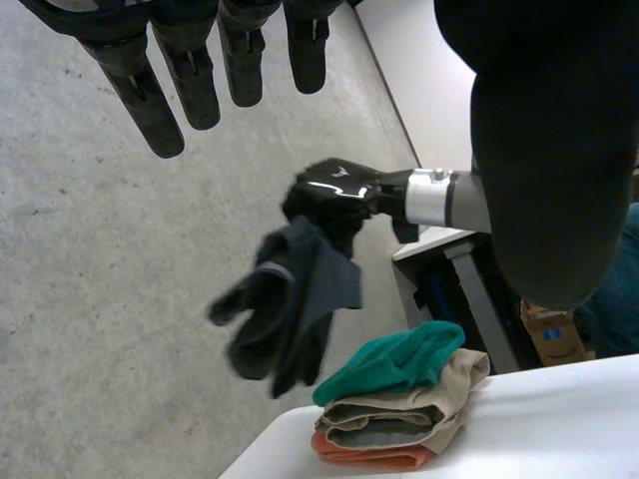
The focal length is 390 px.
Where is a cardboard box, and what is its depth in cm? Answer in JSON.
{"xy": [557, 343], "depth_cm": 160.9}
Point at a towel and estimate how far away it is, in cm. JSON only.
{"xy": [413, 456], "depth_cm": 51.8}
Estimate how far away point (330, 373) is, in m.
1.134
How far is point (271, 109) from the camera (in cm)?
135.6
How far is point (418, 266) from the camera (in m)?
1.860
